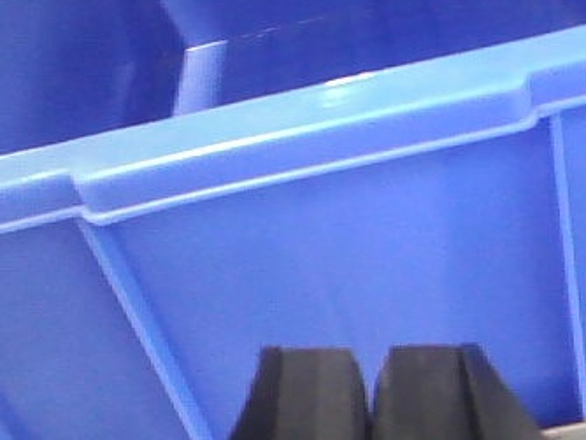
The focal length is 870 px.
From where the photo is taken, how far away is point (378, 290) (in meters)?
0.281

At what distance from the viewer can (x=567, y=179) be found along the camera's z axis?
25.3 centimetres

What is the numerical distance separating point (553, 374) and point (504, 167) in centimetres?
9.6

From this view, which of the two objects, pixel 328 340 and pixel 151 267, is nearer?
pixel 151 267

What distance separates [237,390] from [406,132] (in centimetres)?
12.3

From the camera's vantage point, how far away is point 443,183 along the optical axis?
253 millimetres

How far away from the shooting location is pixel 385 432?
0.310 feet

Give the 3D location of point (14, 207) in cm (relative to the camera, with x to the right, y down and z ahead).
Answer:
(-7.6, -0.4, 24.8)

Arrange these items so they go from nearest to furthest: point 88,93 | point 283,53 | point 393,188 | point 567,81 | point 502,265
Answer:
point 567,81 < point 393,188 < point 502,265 < point 88,93 < point 283,53

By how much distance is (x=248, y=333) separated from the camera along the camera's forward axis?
11.47 inches

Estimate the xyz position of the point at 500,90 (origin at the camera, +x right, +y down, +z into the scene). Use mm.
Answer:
(55, -34, 224)

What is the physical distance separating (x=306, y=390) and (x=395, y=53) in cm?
54.0

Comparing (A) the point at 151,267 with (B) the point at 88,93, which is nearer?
(A) the point at 151,267

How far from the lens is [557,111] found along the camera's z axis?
230 millimetres

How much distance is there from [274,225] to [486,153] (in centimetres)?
6.6

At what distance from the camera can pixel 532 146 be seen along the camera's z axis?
24.4cm

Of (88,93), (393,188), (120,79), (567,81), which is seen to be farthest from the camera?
(120,79)

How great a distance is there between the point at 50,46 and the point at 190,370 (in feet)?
0.901

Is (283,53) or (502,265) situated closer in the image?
(502,265)

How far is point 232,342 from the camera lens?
0.294 m

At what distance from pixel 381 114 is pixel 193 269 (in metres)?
0.081

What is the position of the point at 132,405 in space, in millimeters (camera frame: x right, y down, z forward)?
(-55, 64, 312)

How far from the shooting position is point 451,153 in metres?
0.246
